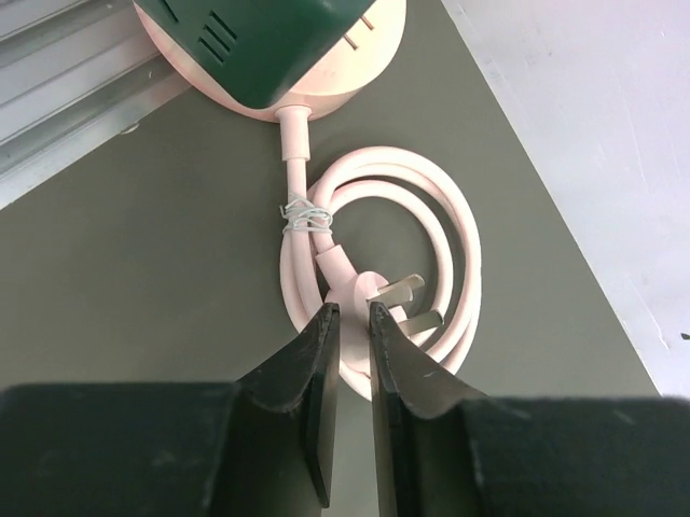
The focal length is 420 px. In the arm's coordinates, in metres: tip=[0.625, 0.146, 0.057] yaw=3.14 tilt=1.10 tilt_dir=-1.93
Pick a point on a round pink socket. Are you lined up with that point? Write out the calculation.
Round pink socket: pixel (356, 65)
Where the gripper would land if lowered straight down: (350, 313)
Offset right in the image ≈ -0.001 m
Offset up in the image ≈ 0.091 m
Image right, in the arm's axes = (cos(yaw), sin(yaw)) = (cos(3.14), sin(3.14)) = (-1.000, 0.002)
Image up, in the arm's axes = (-sin(yaw), cos(yaw)) = (-0.002, -1.000)
Move = offset right * image right + offset up * image up = -0.001 * (-1.000, 0.002) + 0.091 * (-0.002, -1.000) = (0.001, -0.091) m
Goal = tip + move = (0.625, 0.146) + (0.001, -0.091) = (0.626, 0.055) m
Distance to move = sqrt(0.001^2 + (-0.091)^2) = 0.091 m
Lined up (within 0.02 m)? 0.091 >= 0.02, so no
